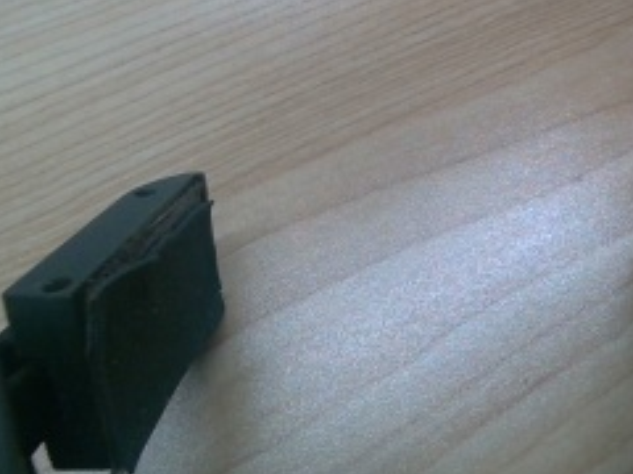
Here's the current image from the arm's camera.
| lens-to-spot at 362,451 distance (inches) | 3.8 |
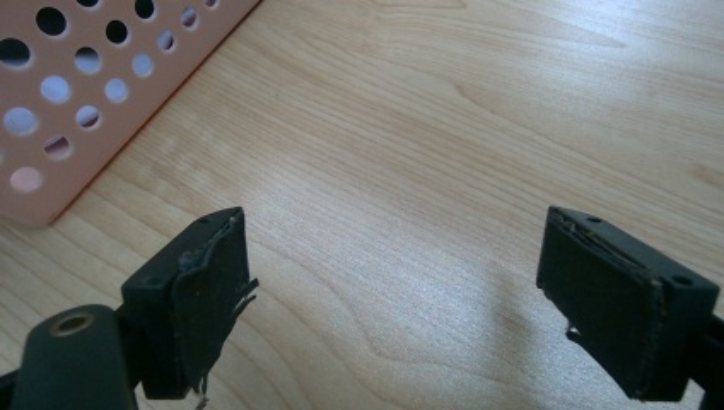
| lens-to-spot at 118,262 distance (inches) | 5.5 |
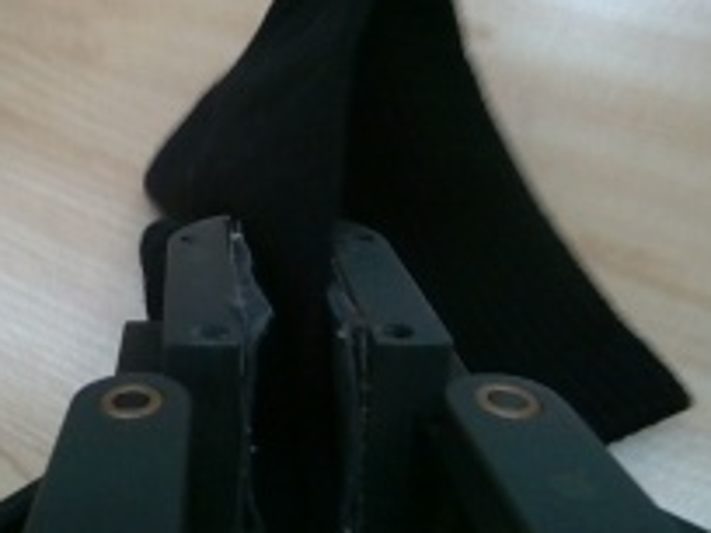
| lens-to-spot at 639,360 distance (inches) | 6.7 |
